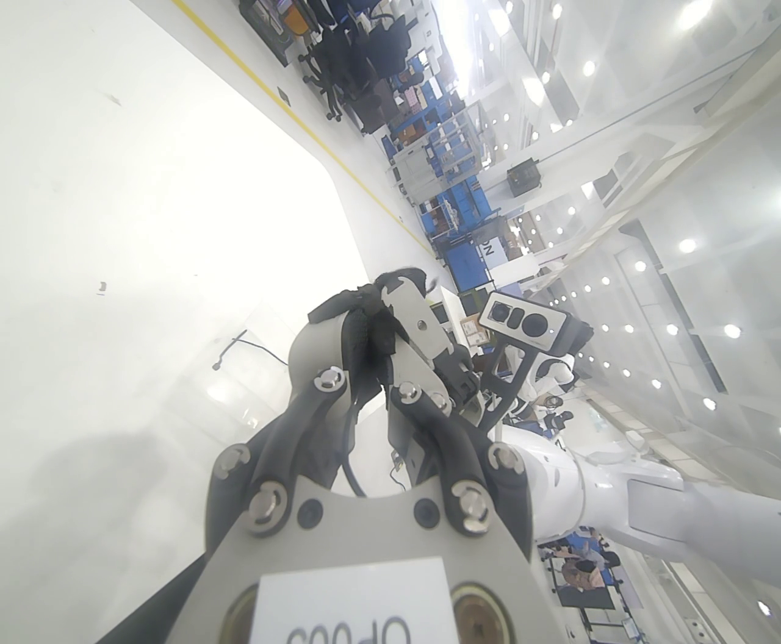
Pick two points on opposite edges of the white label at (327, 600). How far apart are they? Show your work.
True size ≈ 3.5 cm
Edges: (255, 600), (450, 600)
Size in the image = 450 − 255 = 195 px
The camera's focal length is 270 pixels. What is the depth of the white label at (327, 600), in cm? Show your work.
Distance from the camera = focal length × true size / size in the image = 270 × 3.5 / 195 = 4.8 cm
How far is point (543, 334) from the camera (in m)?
0.207
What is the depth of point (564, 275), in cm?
596.2
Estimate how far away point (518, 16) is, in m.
4.620
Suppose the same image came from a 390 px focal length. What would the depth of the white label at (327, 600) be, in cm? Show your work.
Distance from the camera = focal length × true size / size in the image = 390 × 3.5 / 195 = 7.0 cm
